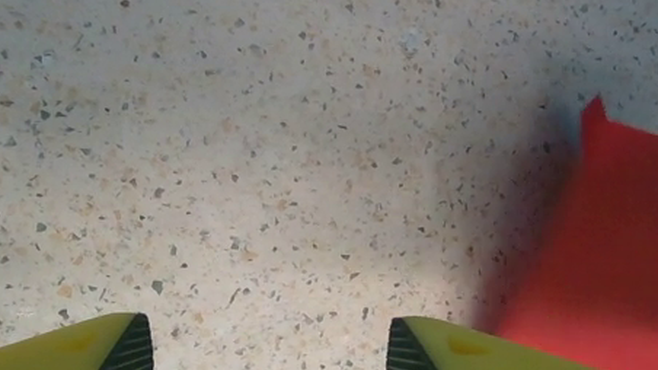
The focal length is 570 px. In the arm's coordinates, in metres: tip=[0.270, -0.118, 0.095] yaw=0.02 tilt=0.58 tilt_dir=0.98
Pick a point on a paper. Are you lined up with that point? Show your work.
Paper: pixel (633, 265)
Going straight down, the gripper lands at: (172, 242)
Offset right in the image: about 0.166 m
Offset up in the image: about -0.015 m
Image right, in the arm's axes = (cos(yaw), sin(yaw)) = (cos(0.02), sin(0.02)) = (1.000, 0.020)
Image up, in the arm's axes = (-sin(yaw), cos(yaw)) = (-0.020, 1.000)
Move = offset right * image right + offset up * image up = 0.166 * (1.000, 0.020) + (-0.015) * (-0.020, 1.000) = (0.166, -0.012) m
New position = tip + move = (0.270, -0.118) + (0.166, -0.012) = (0.436, -0.130) m
Distance to move = sqrt(0.166^2 + (-0.012)^2) = 0.166 m
Lined up (within 0.02 m)? 0.166 >= 0.02, so no
